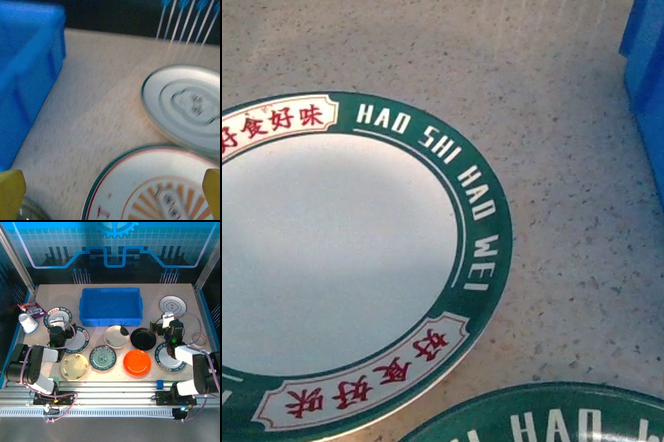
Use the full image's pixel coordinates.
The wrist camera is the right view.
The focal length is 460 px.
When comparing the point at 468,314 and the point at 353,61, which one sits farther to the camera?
the point at 353,61

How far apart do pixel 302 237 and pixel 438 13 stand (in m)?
0.24

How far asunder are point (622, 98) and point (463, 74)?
10.4cm

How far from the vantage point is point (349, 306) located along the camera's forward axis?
0.619ft

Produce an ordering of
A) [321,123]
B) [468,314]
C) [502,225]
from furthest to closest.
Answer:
[321,123], [502,225], [468,314]

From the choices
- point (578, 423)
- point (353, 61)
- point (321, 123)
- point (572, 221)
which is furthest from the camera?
point (353, 61)

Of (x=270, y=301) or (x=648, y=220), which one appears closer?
(x=270, y=301)

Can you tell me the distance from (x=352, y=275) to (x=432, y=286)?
3.5cm

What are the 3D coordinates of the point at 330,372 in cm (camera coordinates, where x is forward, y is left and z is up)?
(16.5, 4.0, -5.4)

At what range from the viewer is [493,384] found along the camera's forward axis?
171mm

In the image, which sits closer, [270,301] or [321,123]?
[270,301]

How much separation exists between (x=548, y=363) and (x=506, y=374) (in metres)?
0.02

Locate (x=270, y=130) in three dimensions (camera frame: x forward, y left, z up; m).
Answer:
(0.240, 0.093, 0.049)

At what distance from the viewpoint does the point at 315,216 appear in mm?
217

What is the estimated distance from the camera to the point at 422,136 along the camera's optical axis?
23.6cm

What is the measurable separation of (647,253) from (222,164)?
0.21m

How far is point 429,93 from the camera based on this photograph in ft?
0.94

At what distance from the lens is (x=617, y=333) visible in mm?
187

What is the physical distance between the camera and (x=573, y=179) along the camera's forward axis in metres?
0.24

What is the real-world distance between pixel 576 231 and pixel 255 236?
0.15 m

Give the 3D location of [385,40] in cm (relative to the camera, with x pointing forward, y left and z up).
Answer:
(32.6, 4.3, 13.3)

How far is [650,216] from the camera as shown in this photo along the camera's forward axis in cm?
22.8

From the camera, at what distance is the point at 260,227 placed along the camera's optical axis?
8.33 inches
